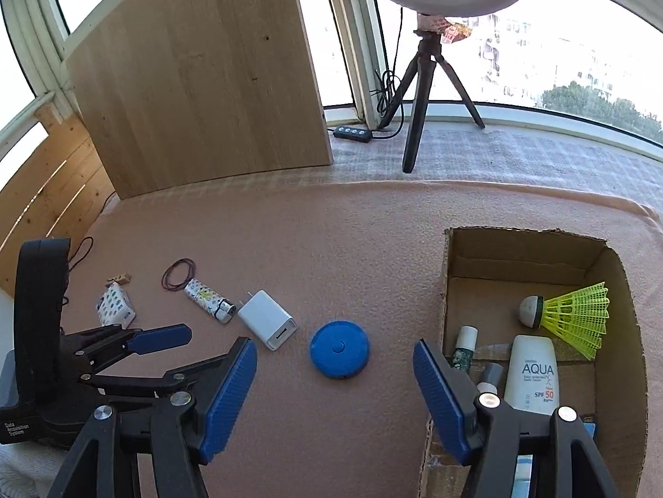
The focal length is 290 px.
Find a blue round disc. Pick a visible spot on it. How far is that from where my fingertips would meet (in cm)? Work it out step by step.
Where the fingertips would meet: at (336, 346), depth ≈ 12.9 cm
Blue round disc: at (338, 348), depth ≈ 23.0 cm
Ahead = object depth - fingertip depth = 23.0 - 12.9 = 10.1 cm
Right of the fingertips ≈ 0.3 cm
Down from the fingertips ≈ 3.0 cm
Total distance = √(ahead² + right² + down²) = √(10.1² + 0.3² + 3.0²) = 10.5 cm
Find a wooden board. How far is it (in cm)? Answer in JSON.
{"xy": [194, 82], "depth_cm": 33.7}
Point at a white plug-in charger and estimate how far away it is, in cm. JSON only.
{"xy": [266, 319], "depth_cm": 25.0}
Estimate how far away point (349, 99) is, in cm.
46.5
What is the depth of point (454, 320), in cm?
22.8
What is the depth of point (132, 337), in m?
0.184
